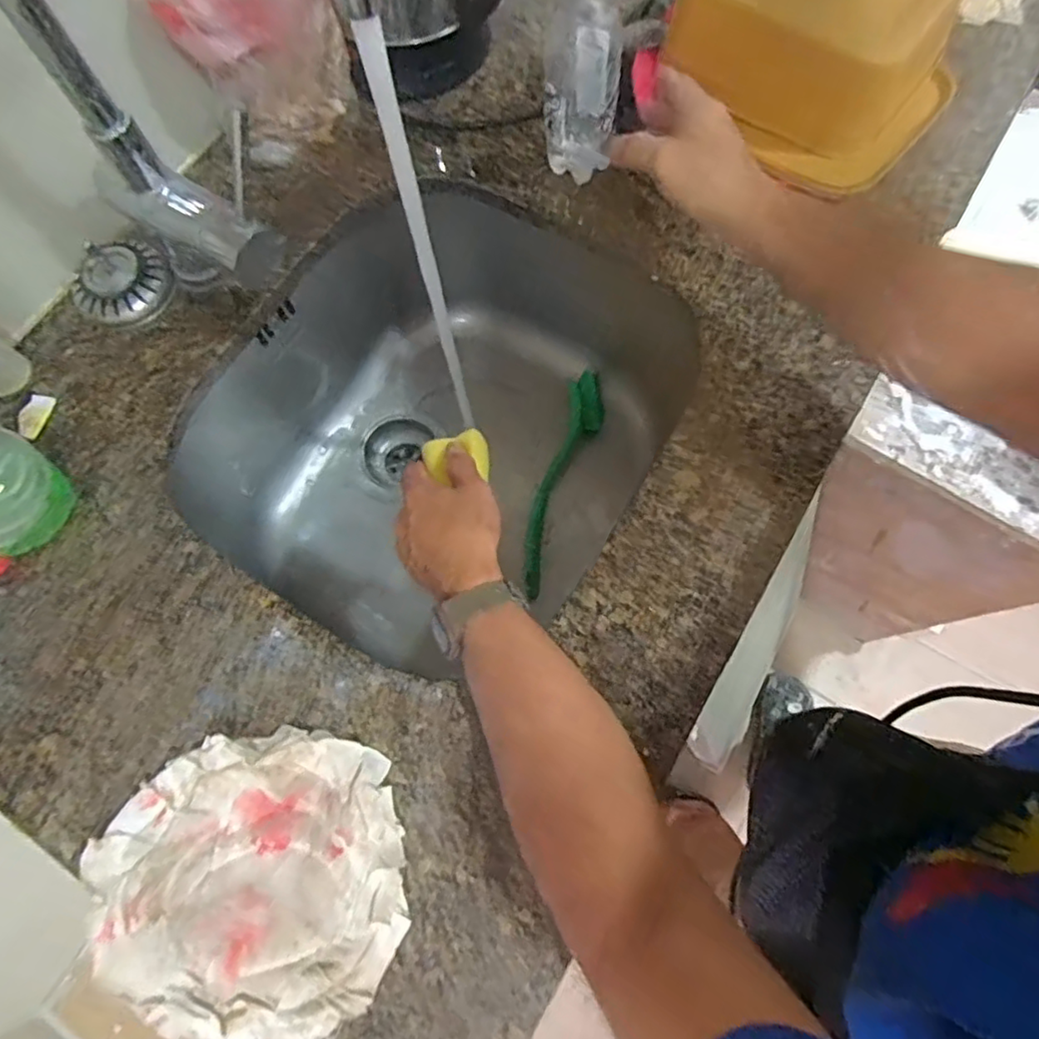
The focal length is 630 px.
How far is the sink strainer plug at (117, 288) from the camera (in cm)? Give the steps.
Endpoints: (71, 288), (175, 287)
Physical size ≈ 8.3 cm
Size in the image = √((175 − 71)² + (288 − 287)²) = 104 px
Depth = focal length × physical size / size in the image = 630 × 8.3 / 104 = 50.3 cm
